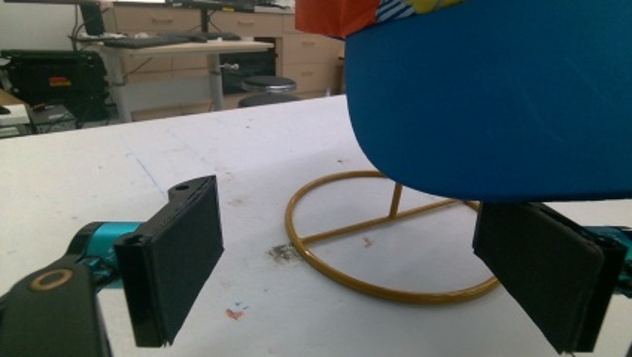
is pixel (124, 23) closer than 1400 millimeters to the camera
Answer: nope
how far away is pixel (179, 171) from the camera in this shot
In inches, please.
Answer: 12.2 inches
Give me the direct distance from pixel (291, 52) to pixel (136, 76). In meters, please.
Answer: 1.246 meters
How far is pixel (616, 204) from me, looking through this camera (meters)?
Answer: 0.293 meters
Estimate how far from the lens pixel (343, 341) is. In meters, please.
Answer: 0.155 meters
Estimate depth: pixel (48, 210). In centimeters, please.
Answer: 24.0 centimeters
